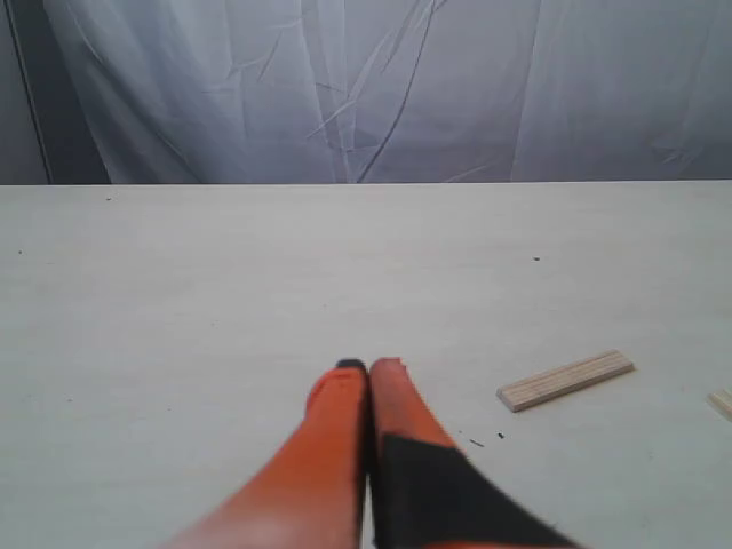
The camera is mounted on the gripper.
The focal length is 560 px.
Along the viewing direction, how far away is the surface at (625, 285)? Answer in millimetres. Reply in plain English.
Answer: The surface at (625, 285) sits about 522 millimetres away.
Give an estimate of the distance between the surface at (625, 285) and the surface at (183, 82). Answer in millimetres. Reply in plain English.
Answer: Just about 611 millimetres.
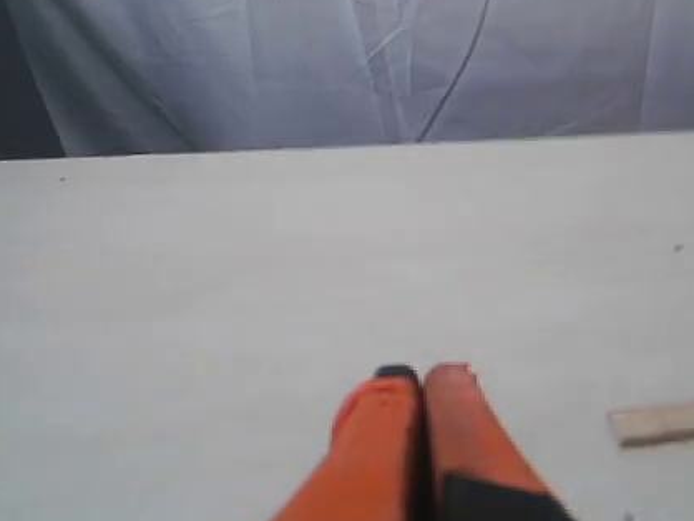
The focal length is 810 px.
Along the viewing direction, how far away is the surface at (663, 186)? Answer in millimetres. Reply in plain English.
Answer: The surface at (663, 186) sits about 619 millimetres away.
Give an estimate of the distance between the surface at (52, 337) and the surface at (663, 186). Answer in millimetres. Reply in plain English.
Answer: Just about 445 millimetres.
